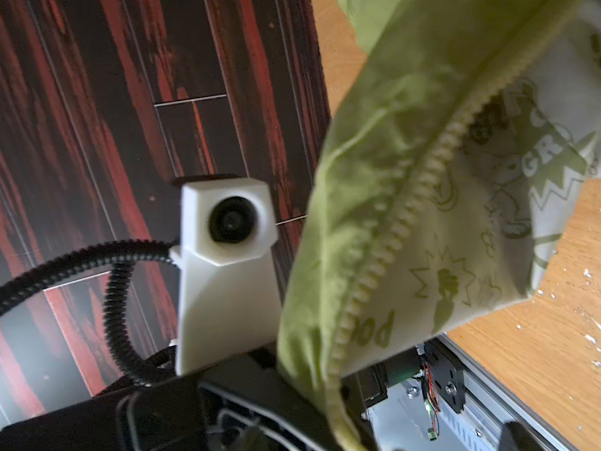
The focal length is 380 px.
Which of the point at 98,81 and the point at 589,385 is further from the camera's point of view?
the point at 98,81

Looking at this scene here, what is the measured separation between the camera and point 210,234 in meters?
0.170

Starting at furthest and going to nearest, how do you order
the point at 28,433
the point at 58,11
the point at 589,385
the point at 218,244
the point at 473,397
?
the point at 58,11
the point at 473,397
the point at 589,385
the point at 28,433
the point at 218,244

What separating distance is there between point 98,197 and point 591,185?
2.230ft

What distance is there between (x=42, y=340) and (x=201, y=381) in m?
0.668

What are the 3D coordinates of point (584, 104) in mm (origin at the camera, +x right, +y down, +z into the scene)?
(121, -49, 142)

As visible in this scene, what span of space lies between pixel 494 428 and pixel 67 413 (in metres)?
0.369

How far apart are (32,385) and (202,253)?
2.327 feet

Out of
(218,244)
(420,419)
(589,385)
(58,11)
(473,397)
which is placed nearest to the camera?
(218,244)

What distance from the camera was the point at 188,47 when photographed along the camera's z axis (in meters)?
0.660

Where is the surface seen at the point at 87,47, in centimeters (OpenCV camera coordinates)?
(-29.8, -24.3, 63.2)

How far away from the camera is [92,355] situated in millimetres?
730

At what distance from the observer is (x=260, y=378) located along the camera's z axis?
0.143 m

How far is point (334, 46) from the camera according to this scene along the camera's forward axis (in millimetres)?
559

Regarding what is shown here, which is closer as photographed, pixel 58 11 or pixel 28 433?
pixel 28 433

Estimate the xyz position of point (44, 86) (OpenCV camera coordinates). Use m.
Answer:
(-0.353, -0.185, 0.633)

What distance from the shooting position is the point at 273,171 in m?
0.734

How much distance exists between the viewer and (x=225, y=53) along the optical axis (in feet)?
2.207

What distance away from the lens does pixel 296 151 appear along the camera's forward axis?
2.410ft

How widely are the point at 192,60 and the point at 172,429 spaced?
2.016 ft

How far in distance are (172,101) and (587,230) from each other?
0.627 meters

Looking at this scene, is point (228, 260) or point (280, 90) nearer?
point (228, 260)

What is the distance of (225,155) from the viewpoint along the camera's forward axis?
2.324 ft
